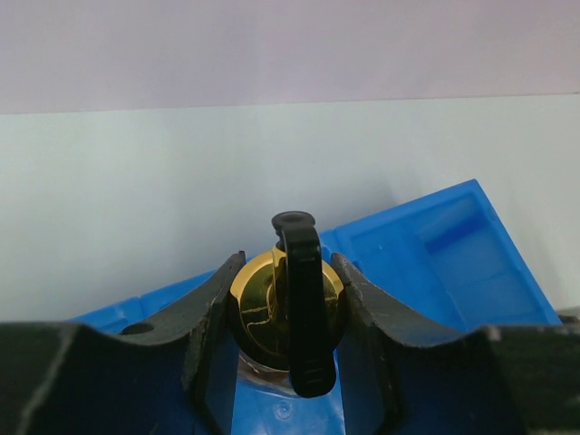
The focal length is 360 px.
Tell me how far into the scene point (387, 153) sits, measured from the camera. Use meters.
It's roughly 0.456 m from the lens.

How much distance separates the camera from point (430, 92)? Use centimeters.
Point (430, 92) sits about 48.8 cm away.

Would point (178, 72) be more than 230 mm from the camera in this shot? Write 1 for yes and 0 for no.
1

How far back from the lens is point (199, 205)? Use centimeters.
I'd estimate 39.2 cm.

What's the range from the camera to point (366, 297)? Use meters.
Maybe 0.095 m.

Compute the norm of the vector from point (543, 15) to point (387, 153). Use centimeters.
They're about 22.4 cm apart.

